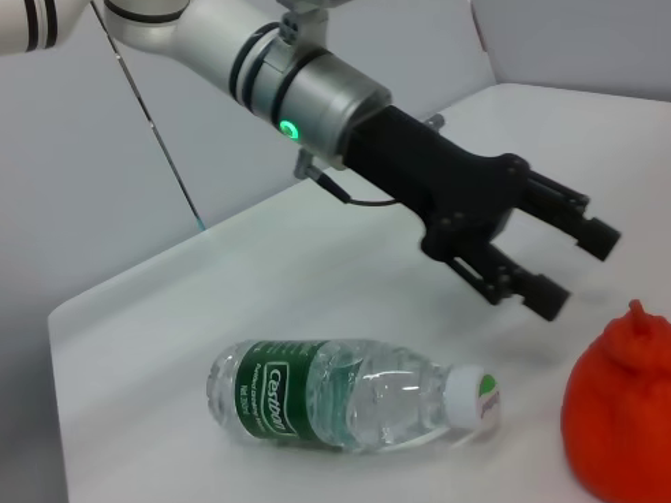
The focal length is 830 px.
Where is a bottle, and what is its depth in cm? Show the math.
Pixel: (354, 394)
Edges: (353, 341), (353, 450)
Span in the image = 450 - 341 = 109 px
True span ~ 6.0 cm
Depth = focal length * true span / span in the image = 830 * 6.0 / 109 = 45.7 cm
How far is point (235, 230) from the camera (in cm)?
89.2
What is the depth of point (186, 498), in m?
0.501
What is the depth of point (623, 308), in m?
0.504
